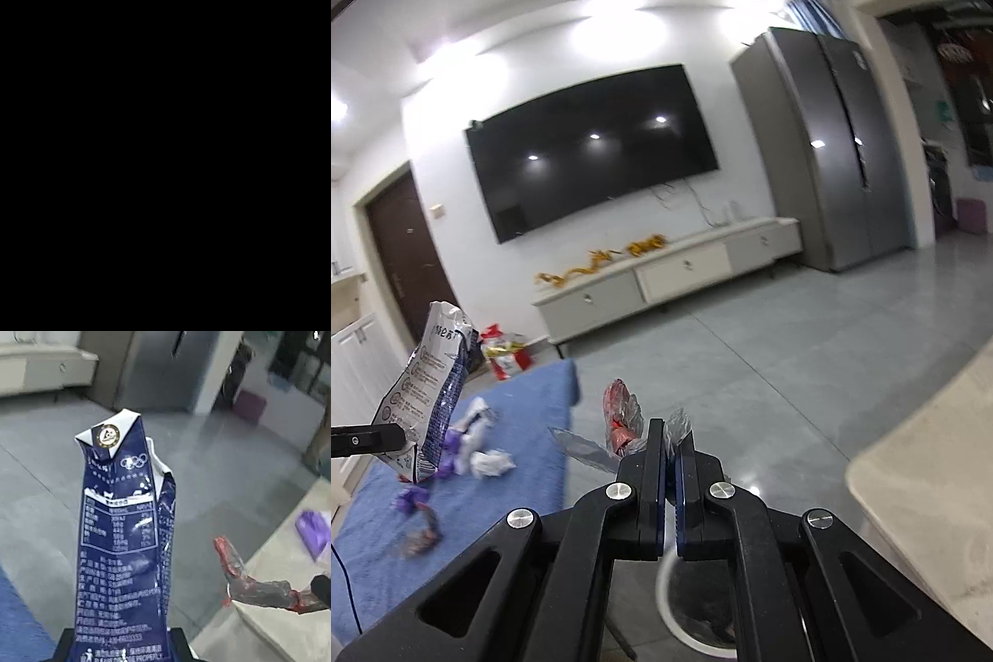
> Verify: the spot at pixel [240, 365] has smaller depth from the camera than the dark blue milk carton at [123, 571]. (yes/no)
no
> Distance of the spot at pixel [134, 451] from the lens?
Estimated at 145 mm.
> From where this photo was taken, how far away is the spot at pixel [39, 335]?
Roughly 1785 mm.
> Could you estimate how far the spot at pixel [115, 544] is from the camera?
118 mm, roughly.
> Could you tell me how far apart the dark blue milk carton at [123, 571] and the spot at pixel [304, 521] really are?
Just about 750 mm.
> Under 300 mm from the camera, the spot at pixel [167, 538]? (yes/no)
yes
